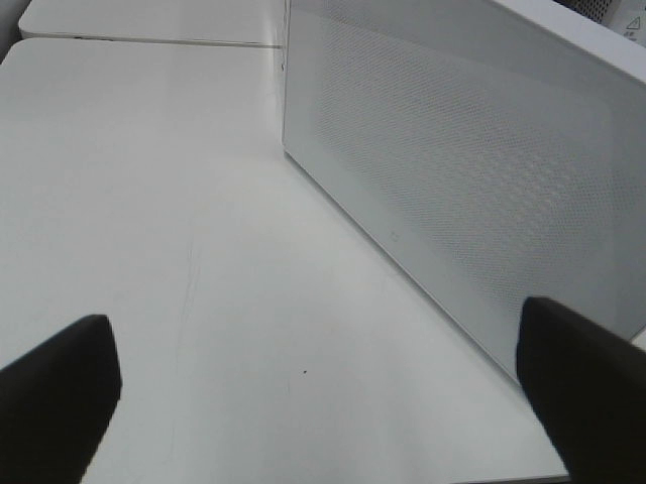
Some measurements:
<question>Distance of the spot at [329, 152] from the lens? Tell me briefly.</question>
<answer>The z-distance from the camera to the spot at [329, 152] is 0.450 meters.</answer>
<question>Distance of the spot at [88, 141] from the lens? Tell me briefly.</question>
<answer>The z-distance from the camera to the spot at [88, 141] is 0.532 meters.</answer>
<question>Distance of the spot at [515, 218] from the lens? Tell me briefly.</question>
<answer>The z-distance from the camera to the spot at [515, 218] is 0.304 meters.</answer>
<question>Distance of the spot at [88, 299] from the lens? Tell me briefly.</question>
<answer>The z-distance from the camera to the spot at [88, 299] is 0.405 meters.</answer>
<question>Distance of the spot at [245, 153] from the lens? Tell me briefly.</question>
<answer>The z-distance from the camera to the spot at [245, 153] is 0.530 meters.</answer>
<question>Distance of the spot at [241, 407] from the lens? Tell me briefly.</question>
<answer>The z-distance from the camera to the spot at [241, 407] is 0.353 meters.</answer>
